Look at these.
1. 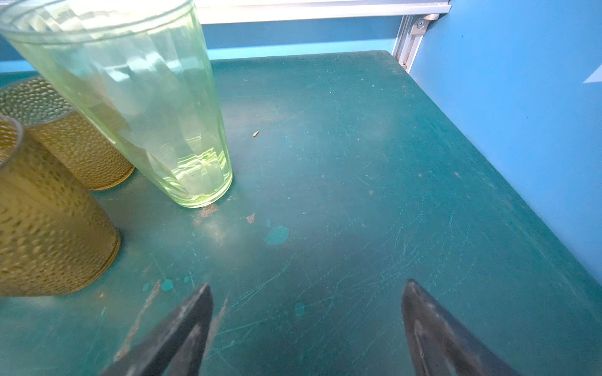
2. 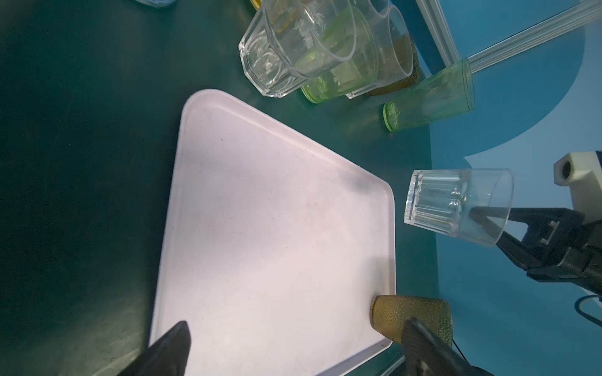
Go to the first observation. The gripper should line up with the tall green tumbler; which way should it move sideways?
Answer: left
